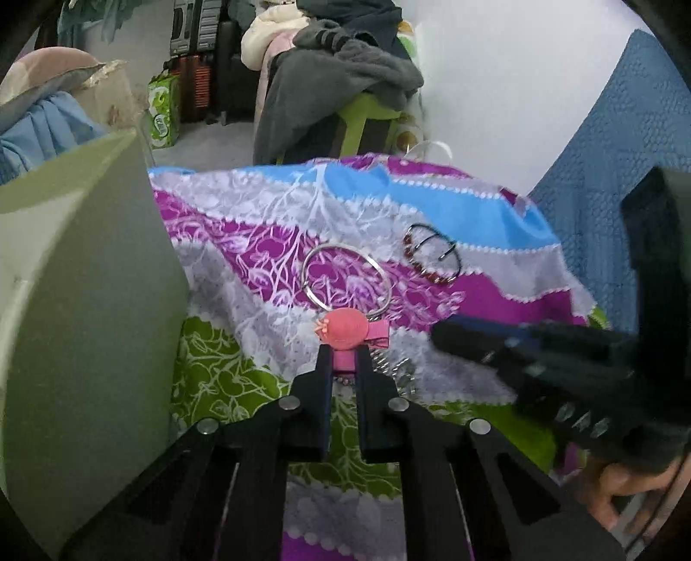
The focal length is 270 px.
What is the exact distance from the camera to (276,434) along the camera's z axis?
6.5cm

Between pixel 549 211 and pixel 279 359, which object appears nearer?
pixel 279 359

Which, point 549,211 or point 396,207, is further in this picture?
point 549,211

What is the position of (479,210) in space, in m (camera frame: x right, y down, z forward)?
(0.149, -0.081, 0.255)

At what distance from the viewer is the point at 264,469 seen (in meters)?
0.052

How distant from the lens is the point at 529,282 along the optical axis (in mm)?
234

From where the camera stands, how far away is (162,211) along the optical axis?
5.86 inches

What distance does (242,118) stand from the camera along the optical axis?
3.901 ft

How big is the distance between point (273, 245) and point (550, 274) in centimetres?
26.9

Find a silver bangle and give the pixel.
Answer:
(346, 277)

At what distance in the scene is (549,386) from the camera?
0.205 ft

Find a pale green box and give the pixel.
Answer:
(77, 311)

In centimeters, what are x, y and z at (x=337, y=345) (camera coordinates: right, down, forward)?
(-0.3, 2.9, 12.2)

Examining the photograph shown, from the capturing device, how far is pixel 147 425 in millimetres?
75

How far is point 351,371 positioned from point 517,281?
0.727 feet

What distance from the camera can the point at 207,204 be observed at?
19.2 cm

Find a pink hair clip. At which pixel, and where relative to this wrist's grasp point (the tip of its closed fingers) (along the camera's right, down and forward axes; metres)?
(347, 331), offset (0.003, -0.013, -0.005)

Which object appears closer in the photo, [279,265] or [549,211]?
[279,265]

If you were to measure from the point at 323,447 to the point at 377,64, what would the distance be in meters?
0.621

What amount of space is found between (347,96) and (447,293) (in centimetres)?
46.5
